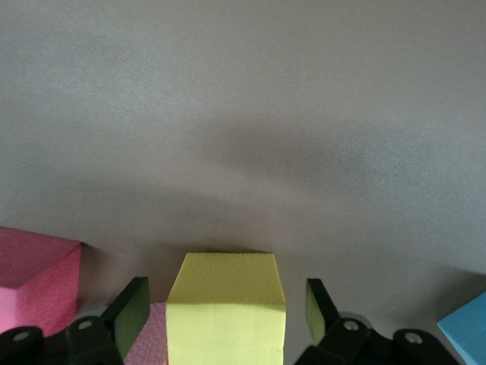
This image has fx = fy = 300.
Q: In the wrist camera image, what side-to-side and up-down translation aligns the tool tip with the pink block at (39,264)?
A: left by 10.8 centimeters / up by 1.7 centimeters
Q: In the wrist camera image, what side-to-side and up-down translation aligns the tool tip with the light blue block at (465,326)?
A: right by 16.4 centimeters / down by 4.0 centimeters
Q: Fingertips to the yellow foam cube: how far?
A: 1.7 centimeters
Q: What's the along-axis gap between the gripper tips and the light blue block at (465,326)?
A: 3.7 centimeters
